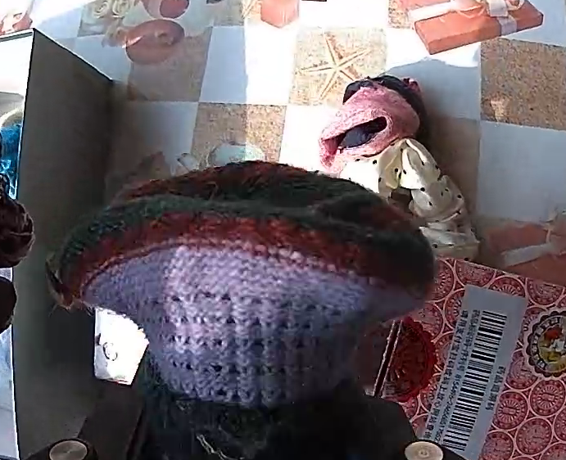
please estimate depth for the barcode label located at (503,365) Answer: 15.3 centimeters.
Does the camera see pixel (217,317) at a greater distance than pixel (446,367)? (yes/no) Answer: No.
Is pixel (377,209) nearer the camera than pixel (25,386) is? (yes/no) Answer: Yes.
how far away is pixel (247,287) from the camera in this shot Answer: 7.5 centimeters.
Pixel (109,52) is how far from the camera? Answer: 38.4 centimeters.
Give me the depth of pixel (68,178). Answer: 32.5 centimeters.
